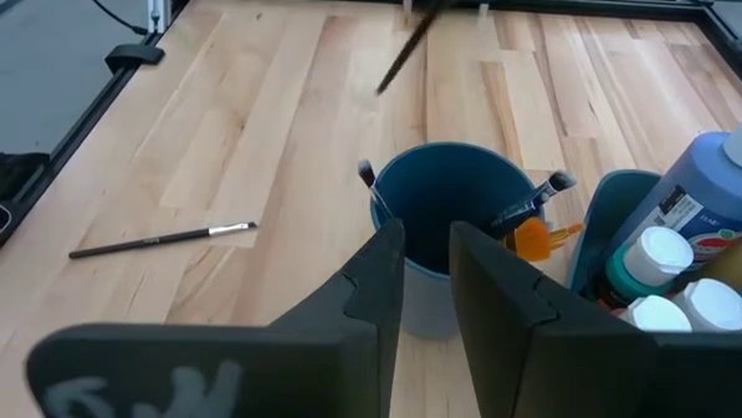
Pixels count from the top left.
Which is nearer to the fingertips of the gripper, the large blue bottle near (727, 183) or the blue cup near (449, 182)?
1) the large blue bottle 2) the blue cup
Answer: 2) the blue cup
